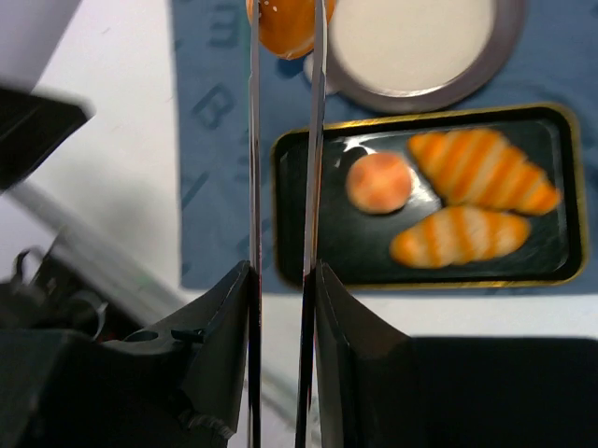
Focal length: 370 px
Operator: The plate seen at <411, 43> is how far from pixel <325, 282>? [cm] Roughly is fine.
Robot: 39 cm.
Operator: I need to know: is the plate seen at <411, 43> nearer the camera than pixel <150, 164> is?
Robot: Yep.
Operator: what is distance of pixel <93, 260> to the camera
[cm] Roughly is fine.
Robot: 50 cm.
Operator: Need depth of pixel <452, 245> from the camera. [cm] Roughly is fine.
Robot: 36 cm.
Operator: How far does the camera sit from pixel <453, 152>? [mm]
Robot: 359 mm.
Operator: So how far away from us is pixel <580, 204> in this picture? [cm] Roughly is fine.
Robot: 35 cm.
